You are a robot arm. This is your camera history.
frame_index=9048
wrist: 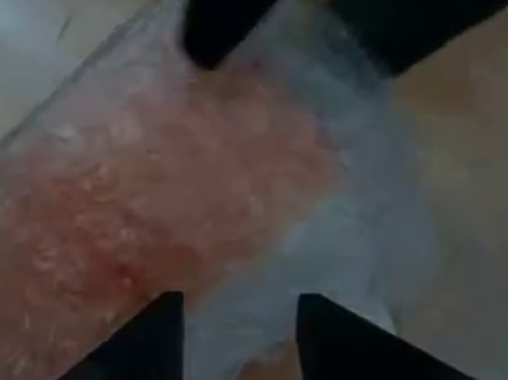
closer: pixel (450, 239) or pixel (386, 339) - Pixel (386, 339)
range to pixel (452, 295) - 18.9 cm
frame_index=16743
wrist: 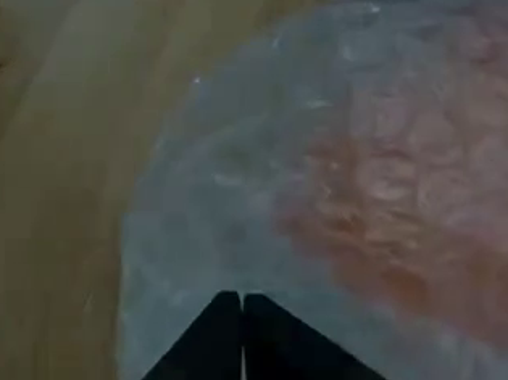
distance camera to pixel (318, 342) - 8.1 cm
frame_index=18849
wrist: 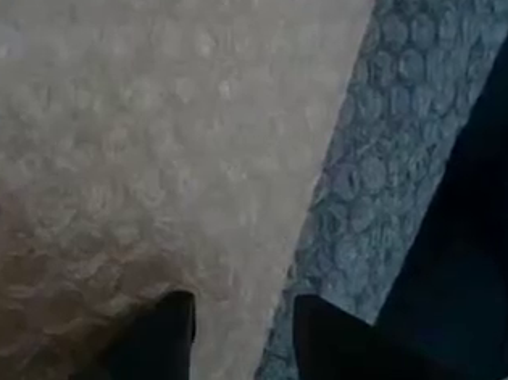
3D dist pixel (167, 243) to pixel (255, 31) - 4.9 cm
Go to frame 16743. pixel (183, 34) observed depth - 23.8 cm
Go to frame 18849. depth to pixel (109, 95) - 8.7 cm
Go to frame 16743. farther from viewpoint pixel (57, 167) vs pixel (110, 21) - Pixel (110, 21)
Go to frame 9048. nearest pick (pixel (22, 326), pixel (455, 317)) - Pixel (22, 326)
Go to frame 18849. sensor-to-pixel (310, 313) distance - 9.5 cm
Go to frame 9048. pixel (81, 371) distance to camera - 6.6 cm
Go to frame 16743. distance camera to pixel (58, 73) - 20.8 cm
